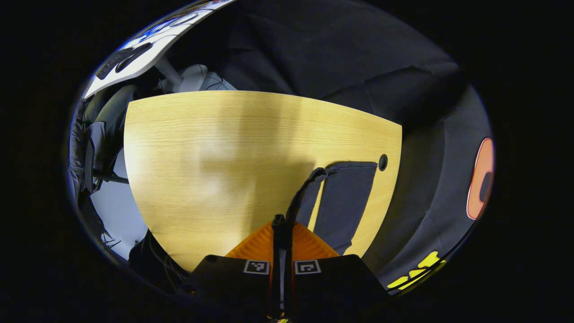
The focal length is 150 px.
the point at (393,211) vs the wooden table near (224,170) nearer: the wooden table near (224,170)
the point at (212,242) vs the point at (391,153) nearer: the point at (212,242)
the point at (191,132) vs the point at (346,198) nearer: the point at (191,132)
